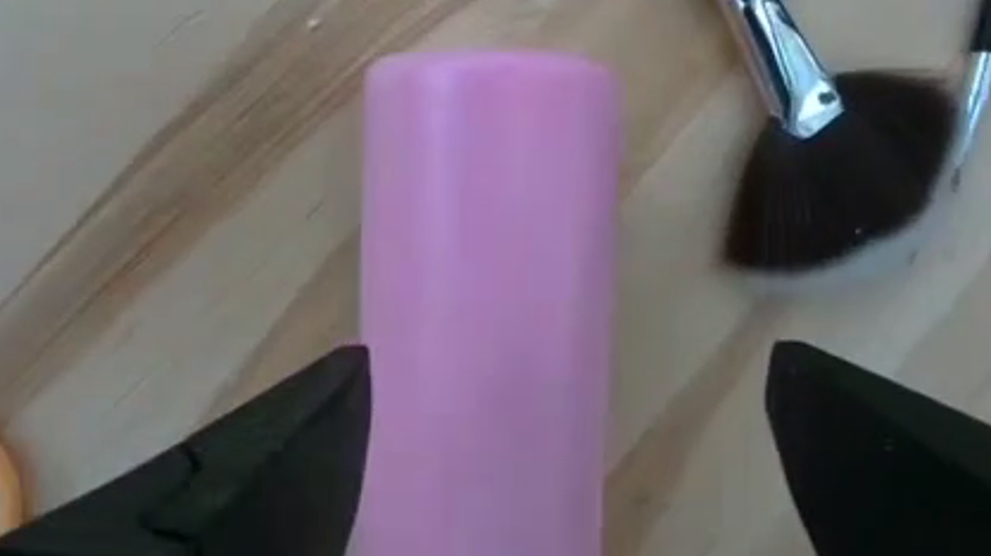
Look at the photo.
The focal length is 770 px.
sideways alignment to the pink paint bottle located at (490, 122) ... Left 1.2 cm.
forward gap from the fingertips along the gripper's pointing direction to the pink paint bottle located at (490, 122) ... 1.9 cm.
